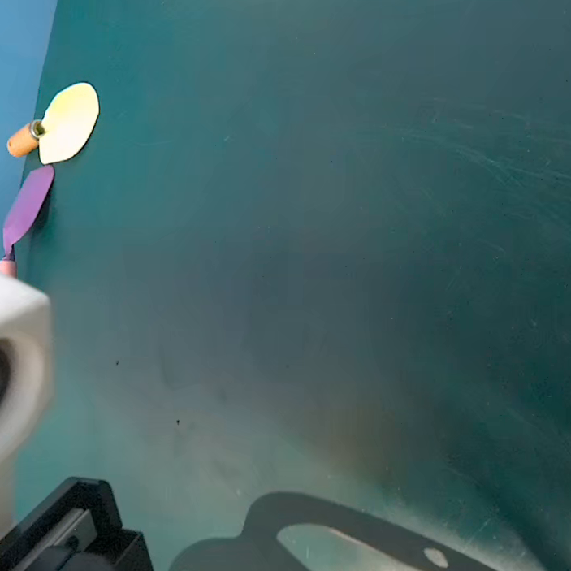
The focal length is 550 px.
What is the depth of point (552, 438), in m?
0.19
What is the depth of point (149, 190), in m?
0.42
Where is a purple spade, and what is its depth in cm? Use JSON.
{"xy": [37, 184], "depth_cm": 57.9}
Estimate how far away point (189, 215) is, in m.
0.37
